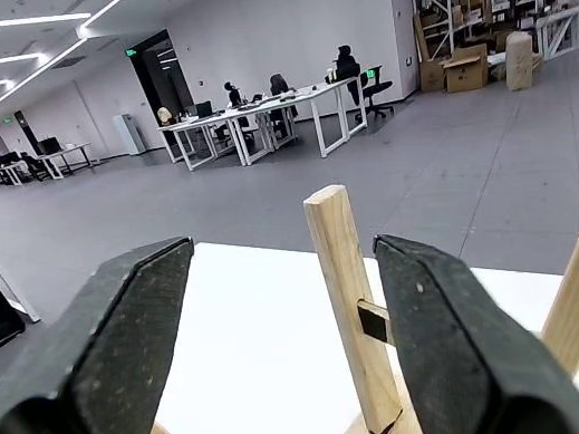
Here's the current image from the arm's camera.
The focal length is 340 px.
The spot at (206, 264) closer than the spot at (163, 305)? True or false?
False
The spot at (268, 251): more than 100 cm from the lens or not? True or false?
False
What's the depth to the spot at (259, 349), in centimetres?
45.7
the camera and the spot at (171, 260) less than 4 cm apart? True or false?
False
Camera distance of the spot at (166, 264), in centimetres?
8.4
